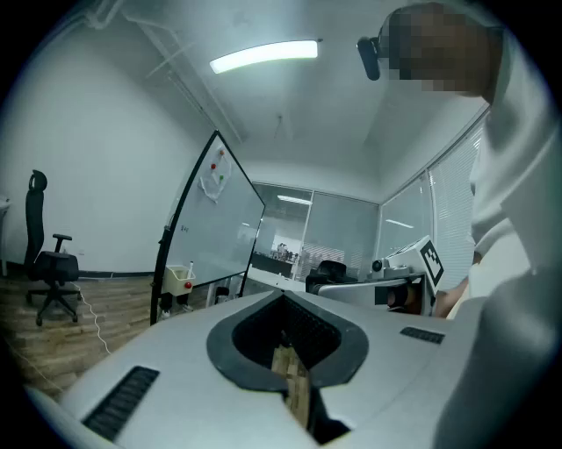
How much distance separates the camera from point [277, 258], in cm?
227.1cm.

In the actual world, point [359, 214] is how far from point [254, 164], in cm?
236.7cm.

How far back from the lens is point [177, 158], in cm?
192.8cm.

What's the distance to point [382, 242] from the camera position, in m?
1.887m.

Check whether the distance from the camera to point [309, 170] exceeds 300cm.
No.

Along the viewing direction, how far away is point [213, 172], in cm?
68.1cm.

